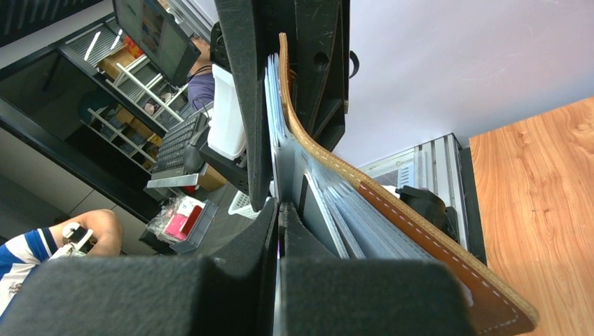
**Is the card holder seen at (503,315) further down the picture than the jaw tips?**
Yes

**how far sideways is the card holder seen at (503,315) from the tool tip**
Right: 6.4 cm

